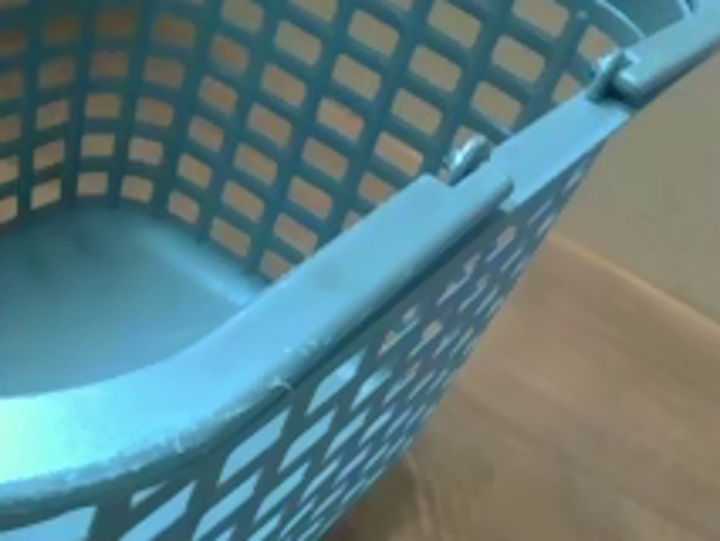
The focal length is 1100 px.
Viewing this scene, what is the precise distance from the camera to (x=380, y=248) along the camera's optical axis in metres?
0.21

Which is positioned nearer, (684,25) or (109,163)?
(684,25)

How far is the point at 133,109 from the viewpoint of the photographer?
24.37 inches

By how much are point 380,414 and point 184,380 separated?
0.662ft

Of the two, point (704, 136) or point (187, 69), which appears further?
point (704, 136)

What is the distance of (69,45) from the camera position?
58.0 cm

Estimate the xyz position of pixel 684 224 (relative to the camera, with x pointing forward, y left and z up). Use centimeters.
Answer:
(79.5, -23.5, 3.2)

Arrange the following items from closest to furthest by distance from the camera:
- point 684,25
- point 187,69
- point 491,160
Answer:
point 491,160 → point 684,25 → point 187,69

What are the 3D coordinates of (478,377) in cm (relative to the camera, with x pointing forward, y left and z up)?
(65.9, -7.2, -6.5)

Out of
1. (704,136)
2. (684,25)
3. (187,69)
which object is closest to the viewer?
(684,25)

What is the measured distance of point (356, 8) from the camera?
1.720ft

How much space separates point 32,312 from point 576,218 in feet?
1.41

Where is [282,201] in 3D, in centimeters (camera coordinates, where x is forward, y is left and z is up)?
(59.1, 4.1, 3.5)

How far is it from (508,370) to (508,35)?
0.25 metres

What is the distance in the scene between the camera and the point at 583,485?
61.0 cm

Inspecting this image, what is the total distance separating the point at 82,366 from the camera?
0.54 meters

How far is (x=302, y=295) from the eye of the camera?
0.19 meters

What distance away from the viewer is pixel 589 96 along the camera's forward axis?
0.31m

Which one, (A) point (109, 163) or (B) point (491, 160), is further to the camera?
(A) point (109, 163)

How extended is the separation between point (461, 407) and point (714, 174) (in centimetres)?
27.6

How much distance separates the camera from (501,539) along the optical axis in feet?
1.82
